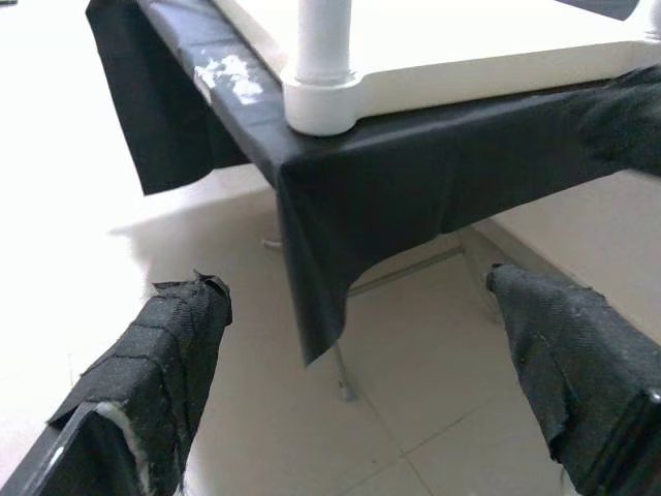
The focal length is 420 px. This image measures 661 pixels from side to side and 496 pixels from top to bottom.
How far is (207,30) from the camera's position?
0.473 metres

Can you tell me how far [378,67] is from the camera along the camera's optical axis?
31.5 centimetres

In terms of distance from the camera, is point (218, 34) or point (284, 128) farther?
point (218, 34)

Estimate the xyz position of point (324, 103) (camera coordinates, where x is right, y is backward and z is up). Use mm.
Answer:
(-8, -290, 100)

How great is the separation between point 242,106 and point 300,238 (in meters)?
0.124

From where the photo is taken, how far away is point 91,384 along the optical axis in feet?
0.202

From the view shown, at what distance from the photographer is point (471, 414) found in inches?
33.87

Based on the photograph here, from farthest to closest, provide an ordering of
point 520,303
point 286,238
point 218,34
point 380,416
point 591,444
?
point 380,416
point 218,34
point 286,238
point 520,303
point 591,444

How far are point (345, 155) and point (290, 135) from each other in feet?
0.148

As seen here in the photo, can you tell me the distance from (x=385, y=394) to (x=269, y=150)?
0.719 metres

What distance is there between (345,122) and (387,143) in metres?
0.034

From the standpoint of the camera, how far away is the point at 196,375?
81mm

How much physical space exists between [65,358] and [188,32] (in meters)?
0.794

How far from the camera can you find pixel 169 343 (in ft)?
0.233

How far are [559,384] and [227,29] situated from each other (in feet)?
1.696

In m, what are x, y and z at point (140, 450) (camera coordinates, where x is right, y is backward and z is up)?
(-0.029, -0.063, -0.030)

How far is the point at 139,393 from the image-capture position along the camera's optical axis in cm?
6.2

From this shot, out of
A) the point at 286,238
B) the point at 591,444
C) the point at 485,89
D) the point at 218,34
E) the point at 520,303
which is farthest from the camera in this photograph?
the point at 218,34

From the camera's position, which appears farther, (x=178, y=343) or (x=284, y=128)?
(x=284, y=128)

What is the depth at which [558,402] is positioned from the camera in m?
0.074

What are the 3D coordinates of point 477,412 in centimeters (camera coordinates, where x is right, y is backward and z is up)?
(29.1, -86.4, -33.7)

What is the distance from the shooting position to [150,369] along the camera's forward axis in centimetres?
6.5

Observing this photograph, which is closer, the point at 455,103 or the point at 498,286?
the point at 498,286
